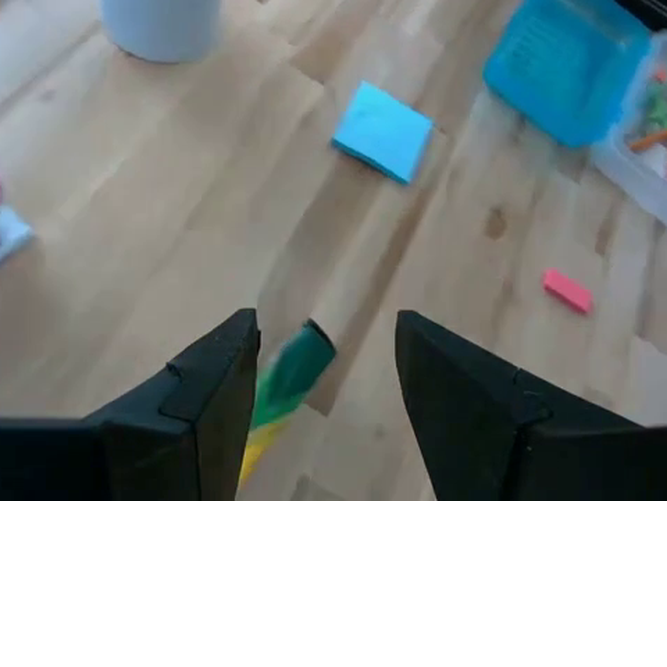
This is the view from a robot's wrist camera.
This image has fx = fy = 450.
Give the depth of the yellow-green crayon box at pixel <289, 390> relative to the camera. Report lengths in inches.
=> 9.5 in.
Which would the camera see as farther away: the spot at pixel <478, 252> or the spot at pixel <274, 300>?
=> The spot at pixel <478, 252>.
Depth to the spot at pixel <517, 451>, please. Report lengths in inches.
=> 2.5 in.
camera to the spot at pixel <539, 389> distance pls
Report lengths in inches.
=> 2.8 in.
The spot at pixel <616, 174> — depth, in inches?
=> 19.0 in.
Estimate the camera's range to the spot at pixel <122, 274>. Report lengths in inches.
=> 11.8 in.
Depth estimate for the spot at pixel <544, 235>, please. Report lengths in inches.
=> 17.3 in.
